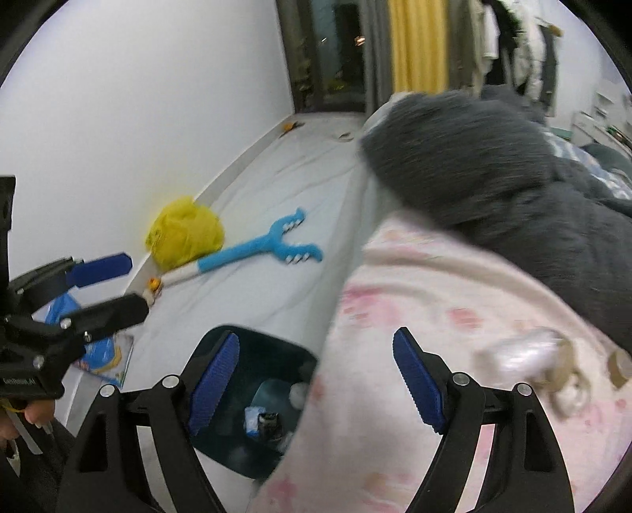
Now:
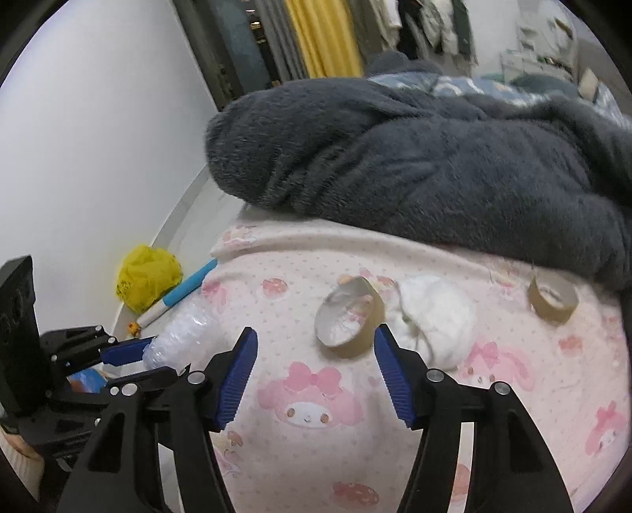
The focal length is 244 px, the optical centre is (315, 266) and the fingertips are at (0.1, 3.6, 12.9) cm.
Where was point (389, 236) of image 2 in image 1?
[551, 293]
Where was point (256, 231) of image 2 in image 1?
[434, 244]
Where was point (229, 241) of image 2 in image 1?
[399, 244]
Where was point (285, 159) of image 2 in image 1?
[496, 185]
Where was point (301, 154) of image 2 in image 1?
[509, 187]
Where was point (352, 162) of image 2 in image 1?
[539, 214]
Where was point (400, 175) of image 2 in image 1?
[571, 242]
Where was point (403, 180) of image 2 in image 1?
[571, 248]
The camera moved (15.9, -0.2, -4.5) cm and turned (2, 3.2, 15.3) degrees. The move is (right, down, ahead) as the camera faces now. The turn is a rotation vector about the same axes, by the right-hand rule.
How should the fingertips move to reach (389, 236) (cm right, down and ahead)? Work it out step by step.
Match in image 1: (551, 293)
Lens distortion: too large to triangulate
Depth by eye ≈ 20.8 cm
Right of the camera ≈ 6.6 cm
Down from the camera ≈ -2.7 cm
From the fingertips = (right, down, depth) - fingertips = (6.6, -2.7, 20.8) - (0.1, 3.6, 12.9) = (6.5, -6.3, 7.9) cm
Between the fingers? no
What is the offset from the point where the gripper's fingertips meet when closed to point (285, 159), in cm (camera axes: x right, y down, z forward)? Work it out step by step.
Match in image 1: (496, 185)
Lens distortion: too large to triangulate
Depth by eye ≈ 22.1 cm
Right of the camera ≈ -2.9 cm
Down from the camera ≈ -10.5 cm
From the fingertips = (right, down, depth) - fingertips = (-2.9, -10.5, 22.1) - (0.1, 3.6, 12.9) = (-3.0, -14.1, 9.2) cm
Between the fingers? no
